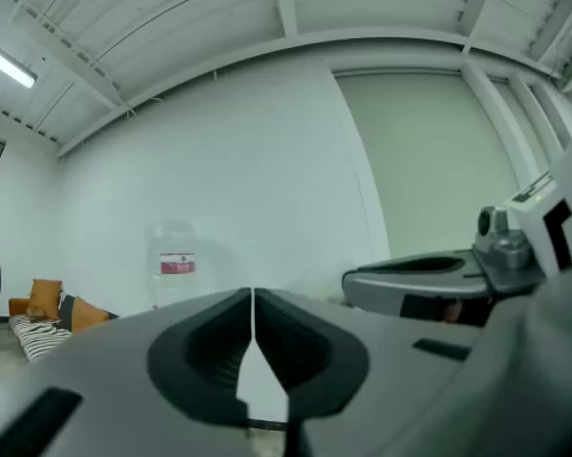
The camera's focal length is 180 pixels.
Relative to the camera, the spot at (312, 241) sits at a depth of 95.6 centimeters.
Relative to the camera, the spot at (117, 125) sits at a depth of 135.2 centimeters.
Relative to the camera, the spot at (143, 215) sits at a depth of 111.5 centimeters.
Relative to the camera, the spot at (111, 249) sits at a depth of 112.1 centimeters.
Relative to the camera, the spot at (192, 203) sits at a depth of 107.1 centimeters.
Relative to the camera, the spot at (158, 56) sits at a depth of 91.9 centimeters.
